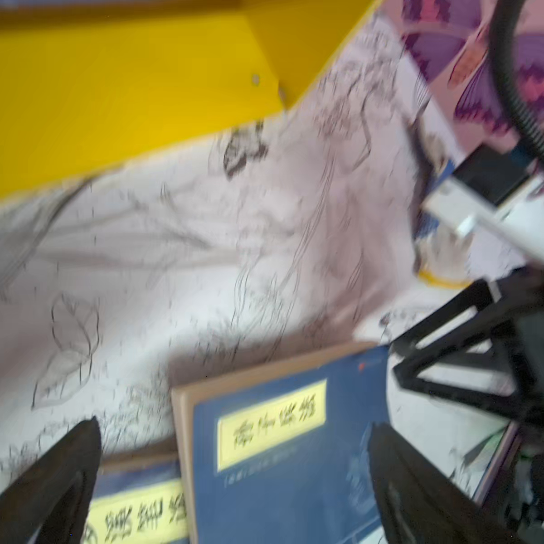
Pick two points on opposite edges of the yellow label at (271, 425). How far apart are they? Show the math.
True size ≈ 3.1 cm
Opposite edges: (262, 403), (279, 444)
Apparent size = √((279 - 262)² + (444 - 403)²) = 44 px
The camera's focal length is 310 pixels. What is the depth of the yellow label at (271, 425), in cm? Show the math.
Distance from the camera = focal length · true size / apparent size = 310 · 3.1 / 44 = 21.8 cm
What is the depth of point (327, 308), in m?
0.29
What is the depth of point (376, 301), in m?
0.32
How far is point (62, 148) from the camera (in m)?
0.22
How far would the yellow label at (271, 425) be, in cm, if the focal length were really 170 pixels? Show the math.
Distance from the camera = focal length · true size / apparent size = 170 · 3.1 / 44 = 12.0 cm
